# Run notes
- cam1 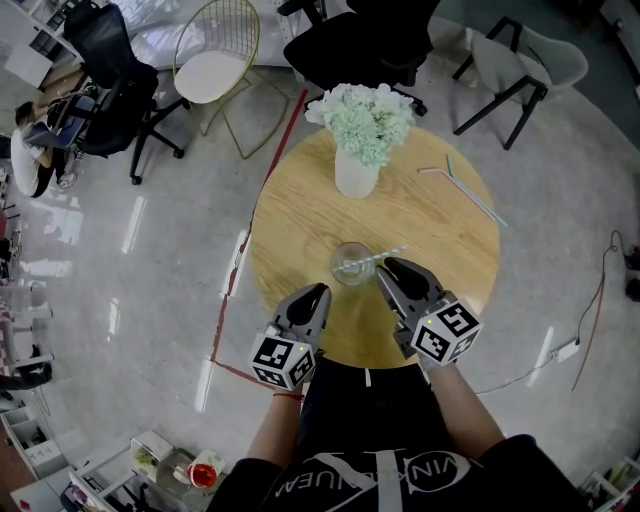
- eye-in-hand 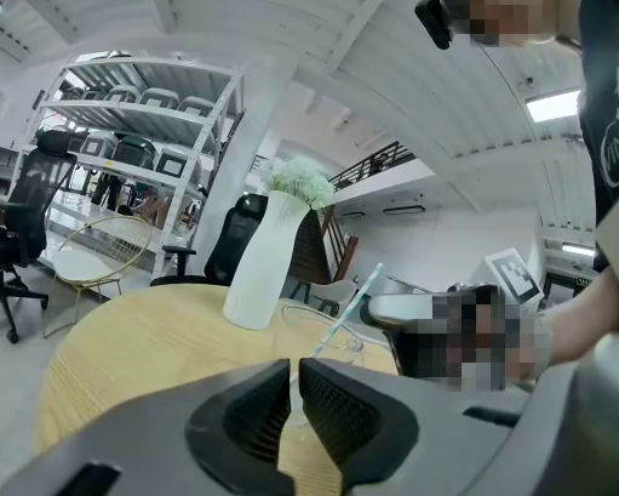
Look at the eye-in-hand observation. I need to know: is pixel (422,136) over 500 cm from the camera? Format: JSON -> {"answer": false}
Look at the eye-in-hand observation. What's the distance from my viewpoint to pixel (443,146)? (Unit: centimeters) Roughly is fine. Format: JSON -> {"answer_cm": 213}
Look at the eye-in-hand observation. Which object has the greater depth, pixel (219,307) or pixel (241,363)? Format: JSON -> {"answer": "pixel (219,307)"}
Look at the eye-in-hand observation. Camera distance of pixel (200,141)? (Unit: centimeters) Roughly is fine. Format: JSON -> {"answer_cm": 94}
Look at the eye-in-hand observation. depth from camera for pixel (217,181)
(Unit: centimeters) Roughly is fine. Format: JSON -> {"answer_cm": 140}
